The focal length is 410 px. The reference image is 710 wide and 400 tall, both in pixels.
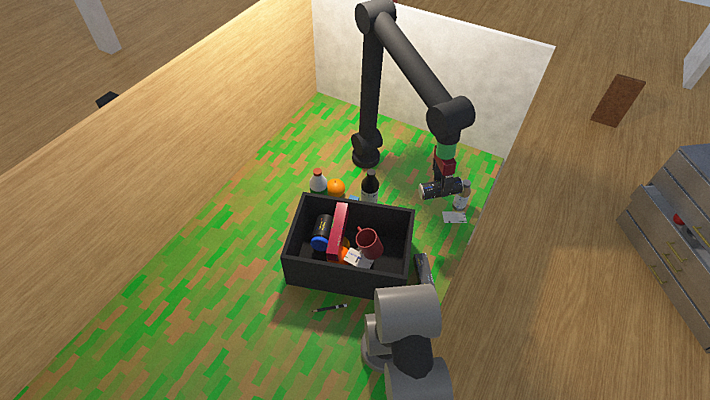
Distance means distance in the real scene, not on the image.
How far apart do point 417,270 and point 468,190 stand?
0.36 meters

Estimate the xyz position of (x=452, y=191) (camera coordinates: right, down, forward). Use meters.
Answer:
(0.306, -0.026, 1.287)

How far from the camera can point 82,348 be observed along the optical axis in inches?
47.59

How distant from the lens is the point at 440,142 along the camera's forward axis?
3.705ft

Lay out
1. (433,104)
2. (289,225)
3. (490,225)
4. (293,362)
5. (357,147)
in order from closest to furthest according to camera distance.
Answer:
(433,104), (293,362), (289,225), (357,147), (490,225)

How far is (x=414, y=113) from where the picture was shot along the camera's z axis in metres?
1.81

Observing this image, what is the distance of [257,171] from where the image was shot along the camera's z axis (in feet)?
5.46

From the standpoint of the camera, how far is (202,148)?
1.42 meters

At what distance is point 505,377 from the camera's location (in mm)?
1825

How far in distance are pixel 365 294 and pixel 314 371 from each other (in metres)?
0.27

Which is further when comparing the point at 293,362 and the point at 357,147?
the point at 357,147

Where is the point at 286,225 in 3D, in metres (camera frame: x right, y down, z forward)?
(-0.250, 0.094, 1.500)

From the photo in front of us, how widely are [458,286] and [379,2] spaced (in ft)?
4.70

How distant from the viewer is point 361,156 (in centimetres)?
167.2

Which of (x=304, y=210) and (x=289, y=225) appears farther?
(x=289, y=225)

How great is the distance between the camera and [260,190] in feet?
5.26

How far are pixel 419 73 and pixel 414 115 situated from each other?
0.71 meters

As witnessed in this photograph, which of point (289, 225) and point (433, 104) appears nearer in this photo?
point (433, 104)

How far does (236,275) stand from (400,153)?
0.83m

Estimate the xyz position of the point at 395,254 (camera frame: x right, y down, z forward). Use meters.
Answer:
(0.142, 0.189, 1.431)

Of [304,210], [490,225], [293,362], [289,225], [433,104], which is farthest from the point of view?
[490,225]

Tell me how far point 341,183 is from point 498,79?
2.274 feet

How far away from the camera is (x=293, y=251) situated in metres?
1.33
